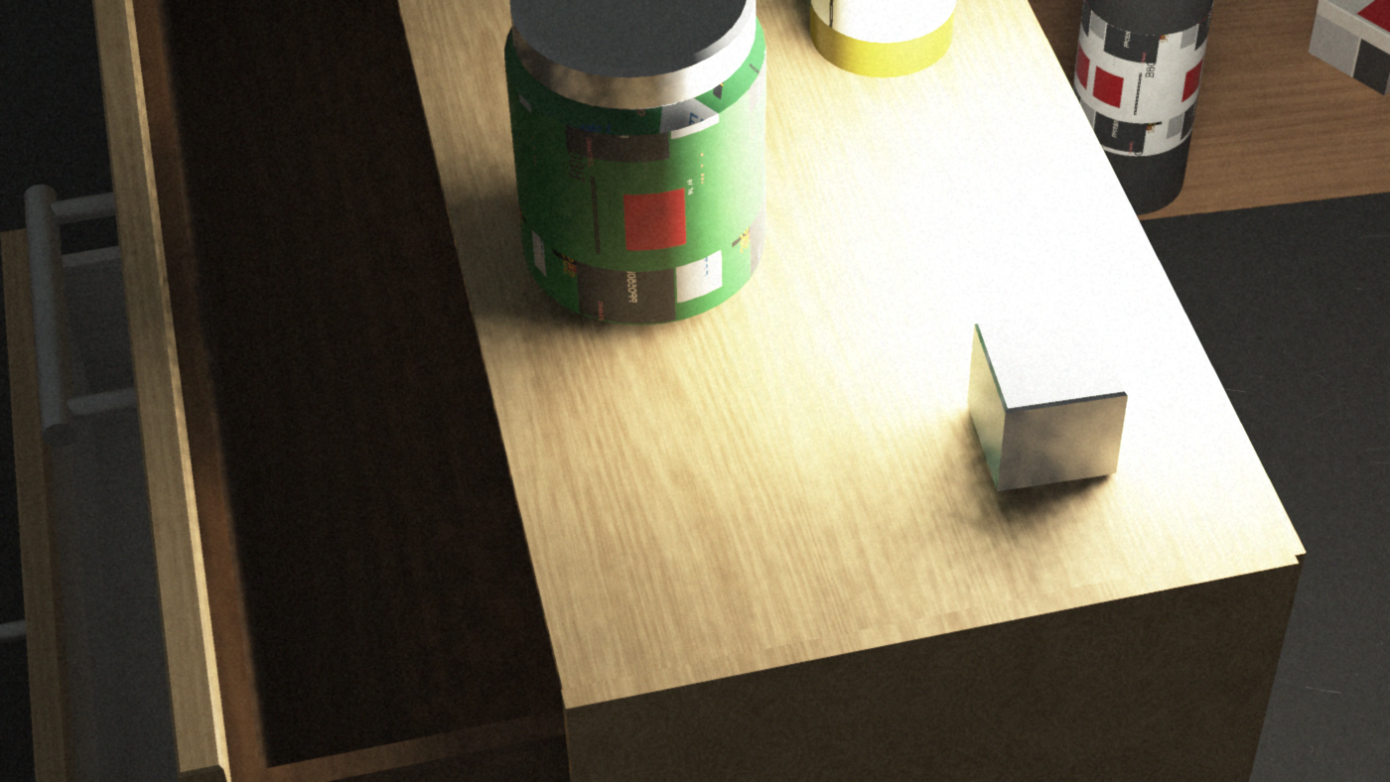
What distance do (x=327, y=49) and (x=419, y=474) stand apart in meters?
0.229

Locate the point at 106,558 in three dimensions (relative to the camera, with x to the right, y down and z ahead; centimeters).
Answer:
(-25.8, 7.3, 111.7)

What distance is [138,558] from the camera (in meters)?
1.116

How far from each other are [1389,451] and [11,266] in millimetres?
618

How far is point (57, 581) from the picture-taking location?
3.258 feet

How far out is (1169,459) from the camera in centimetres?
71.5

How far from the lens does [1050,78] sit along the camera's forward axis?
82.6cm

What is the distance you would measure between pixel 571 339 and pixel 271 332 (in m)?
0.190

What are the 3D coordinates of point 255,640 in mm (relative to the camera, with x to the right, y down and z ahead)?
(-135, 77, 785)

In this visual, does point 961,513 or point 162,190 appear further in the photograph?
point 162,190

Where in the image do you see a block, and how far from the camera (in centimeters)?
(1045, 398), 68.6 centimeters

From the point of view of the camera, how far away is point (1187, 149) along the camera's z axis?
1.253 m

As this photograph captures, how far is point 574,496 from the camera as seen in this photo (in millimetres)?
710

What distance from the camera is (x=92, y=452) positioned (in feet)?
3.744

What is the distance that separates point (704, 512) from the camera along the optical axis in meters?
0.706

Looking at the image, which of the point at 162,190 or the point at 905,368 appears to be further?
the point at 162,190

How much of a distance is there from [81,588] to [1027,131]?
16.90 inches

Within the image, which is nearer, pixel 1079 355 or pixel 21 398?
pixel 1079 355
